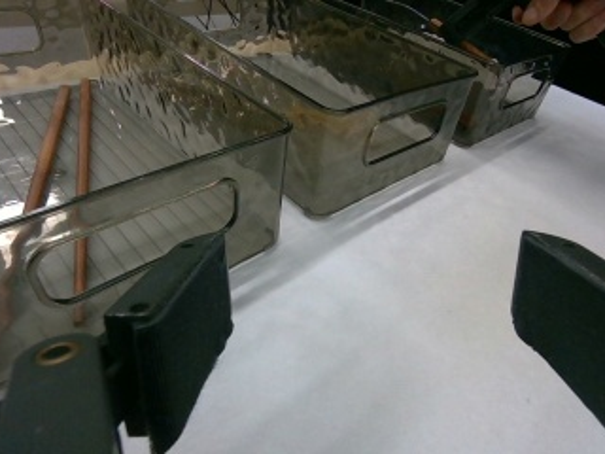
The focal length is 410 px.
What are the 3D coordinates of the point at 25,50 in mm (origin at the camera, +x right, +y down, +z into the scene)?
(-213, -137, 337)

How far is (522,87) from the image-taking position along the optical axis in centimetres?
36.6

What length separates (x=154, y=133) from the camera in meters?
0.320

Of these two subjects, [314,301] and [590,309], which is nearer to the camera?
[590,309]

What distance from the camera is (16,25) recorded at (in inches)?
12.81

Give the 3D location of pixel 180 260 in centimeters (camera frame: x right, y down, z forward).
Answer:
(-2.4, 0.6, 8.3)

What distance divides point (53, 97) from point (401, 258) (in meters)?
0.306

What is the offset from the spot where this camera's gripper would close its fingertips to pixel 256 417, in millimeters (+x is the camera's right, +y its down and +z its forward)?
(-39, 70, 57)

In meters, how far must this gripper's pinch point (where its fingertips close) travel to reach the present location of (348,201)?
0.164

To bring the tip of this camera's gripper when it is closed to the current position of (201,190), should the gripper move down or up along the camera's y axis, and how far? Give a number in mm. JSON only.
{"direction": "up", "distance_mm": 23}

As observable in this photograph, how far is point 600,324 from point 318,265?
0.173 m

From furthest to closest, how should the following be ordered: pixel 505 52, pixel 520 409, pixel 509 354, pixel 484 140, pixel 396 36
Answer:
1. pixel 505 52
2. pixel 484 140
3. pixel 396 36
4. pixel 509 354
5. pixel 520 409

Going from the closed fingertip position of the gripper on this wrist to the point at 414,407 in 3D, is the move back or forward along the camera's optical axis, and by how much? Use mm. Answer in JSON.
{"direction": "forward", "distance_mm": 64}

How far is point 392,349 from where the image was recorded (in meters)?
0.198

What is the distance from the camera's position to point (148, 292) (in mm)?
71

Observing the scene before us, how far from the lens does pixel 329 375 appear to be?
18.5cm

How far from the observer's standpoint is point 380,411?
0.571 feet

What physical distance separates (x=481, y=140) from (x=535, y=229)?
126 millimetres

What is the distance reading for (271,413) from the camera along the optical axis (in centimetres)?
17.0

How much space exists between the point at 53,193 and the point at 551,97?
21.21 inches

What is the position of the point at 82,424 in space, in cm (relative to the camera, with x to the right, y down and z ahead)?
(-2.5, 2.3, 4.9)

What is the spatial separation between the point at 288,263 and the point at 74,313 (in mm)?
105

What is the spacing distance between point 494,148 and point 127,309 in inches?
14.89

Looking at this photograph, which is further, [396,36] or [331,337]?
[396,36]

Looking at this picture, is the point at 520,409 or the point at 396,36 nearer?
the point at 520,409

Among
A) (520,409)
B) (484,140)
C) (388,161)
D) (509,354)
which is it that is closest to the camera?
(520,409)

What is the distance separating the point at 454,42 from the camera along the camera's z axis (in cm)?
37.6
